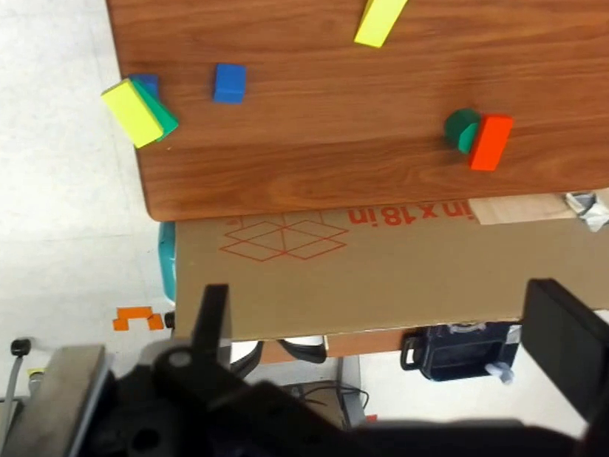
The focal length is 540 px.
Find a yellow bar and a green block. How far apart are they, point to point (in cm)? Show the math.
Yellow bar: pixel (134, 116), depth ≈ 50.5 cm
Green block: pixel (463, 121), depth ≈ 58.0 cm
Difference across the image ≈ 33.0 cm
Depth difference = 58.0 - 50.5 = 7.5 cm
Total distance = sqrt(difference across the image^2 + depth difference^2) = sqrt(33.0^2 + 7.5^2) = 33.8 cm
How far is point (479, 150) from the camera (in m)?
0.569
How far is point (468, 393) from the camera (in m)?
2.013
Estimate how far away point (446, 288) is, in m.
0.599
